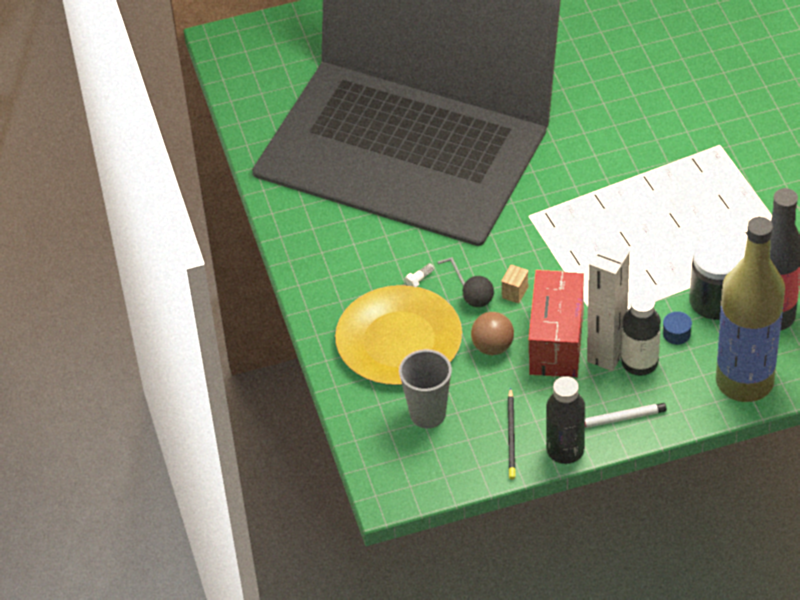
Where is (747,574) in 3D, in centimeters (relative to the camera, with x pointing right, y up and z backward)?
(56.0, -44.3, -402.6)

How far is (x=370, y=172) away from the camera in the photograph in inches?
136.93

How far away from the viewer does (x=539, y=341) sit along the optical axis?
10.485ft

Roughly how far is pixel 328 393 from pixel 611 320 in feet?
1.254

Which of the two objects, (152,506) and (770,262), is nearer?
(770,262)

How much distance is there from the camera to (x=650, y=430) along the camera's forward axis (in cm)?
318.7

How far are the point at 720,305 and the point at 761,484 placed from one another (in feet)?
3.078

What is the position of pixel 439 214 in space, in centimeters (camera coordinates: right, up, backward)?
(5.4, 11.7, -342.2)

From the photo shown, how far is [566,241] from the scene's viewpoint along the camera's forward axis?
3.396 meters

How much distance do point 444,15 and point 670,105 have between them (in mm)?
351

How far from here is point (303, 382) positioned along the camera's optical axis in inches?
170.00

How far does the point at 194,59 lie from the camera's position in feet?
11.992

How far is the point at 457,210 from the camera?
3.425 m

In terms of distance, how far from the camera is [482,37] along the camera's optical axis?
3.473 metres

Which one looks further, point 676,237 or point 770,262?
point 676,237

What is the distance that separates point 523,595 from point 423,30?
1009mm

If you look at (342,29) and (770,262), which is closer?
(770,262)

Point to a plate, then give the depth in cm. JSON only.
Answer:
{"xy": [395, 330], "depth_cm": 330.6}
